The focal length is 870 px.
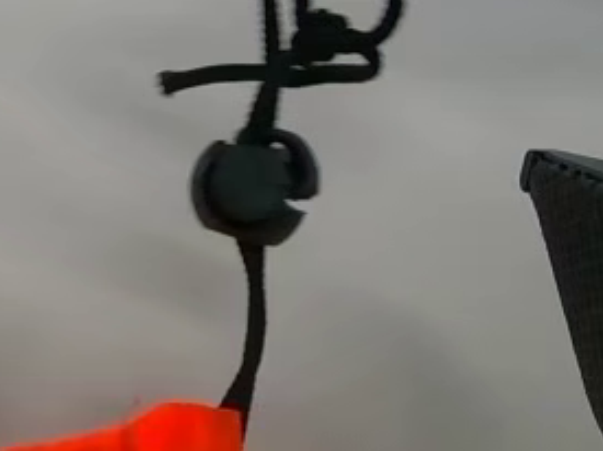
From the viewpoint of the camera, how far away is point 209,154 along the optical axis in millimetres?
126

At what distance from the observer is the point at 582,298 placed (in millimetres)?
98

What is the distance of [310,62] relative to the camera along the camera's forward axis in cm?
13.2

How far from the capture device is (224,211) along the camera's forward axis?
124 mm

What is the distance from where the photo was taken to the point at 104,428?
0.504ft
